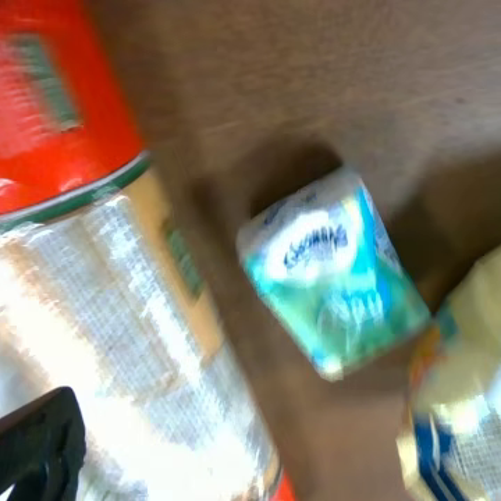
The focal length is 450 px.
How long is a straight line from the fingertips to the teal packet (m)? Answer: 0.078
